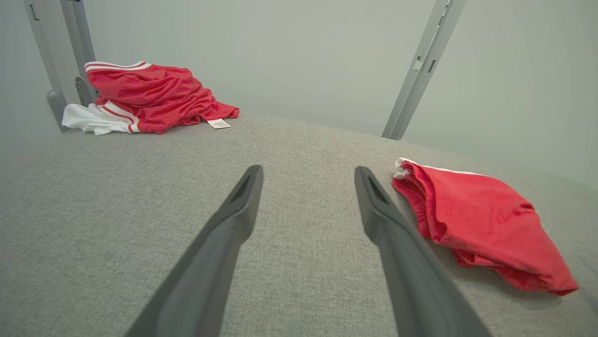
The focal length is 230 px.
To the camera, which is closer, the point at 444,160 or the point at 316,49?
the point at 444,160

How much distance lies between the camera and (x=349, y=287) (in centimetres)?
18.7

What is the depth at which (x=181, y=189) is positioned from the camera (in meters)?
0.240

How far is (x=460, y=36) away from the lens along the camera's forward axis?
600mm

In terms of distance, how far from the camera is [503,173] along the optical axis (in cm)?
42.3

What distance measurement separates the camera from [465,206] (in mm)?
226

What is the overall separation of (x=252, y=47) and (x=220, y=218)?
0.677m

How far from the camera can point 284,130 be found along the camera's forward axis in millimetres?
396

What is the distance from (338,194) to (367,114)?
52.7cm

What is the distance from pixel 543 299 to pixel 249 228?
302 mm

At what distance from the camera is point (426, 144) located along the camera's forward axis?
2.548 ft

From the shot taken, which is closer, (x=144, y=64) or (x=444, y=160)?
(x=144, y=64)

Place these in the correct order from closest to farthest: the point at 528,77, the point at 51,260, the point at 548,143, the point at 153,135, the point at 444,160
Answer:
the point at 51,260 < the point at 153,135 < the point at 444,160 < the point at 528,77 < the point at 548,143

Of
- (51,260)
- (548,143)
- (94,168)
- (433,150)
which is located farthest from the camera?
(548,143)

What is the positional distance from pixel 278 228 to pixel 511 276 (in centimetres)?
21.7

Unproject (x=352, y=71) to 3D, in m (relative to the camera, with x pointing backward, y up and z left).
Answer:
(-0.663, 0.263, -0.157)

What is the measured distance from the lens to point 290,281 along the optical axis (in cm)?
18.4

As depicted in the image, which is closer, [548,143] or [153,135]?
[153,135]

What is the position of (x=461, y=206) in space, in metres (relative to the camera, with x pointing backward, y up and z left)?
(-0.225, -0.045, -0.164)

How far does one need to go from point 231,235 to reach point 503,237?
10.31 inches

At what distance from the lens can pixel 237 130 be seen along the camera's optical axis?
1.183 ft

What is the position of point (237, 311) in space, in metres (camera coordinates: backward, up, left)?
(-0.161, -0.108, 0.044)

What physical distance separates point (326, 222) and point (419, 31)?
0.622 metres
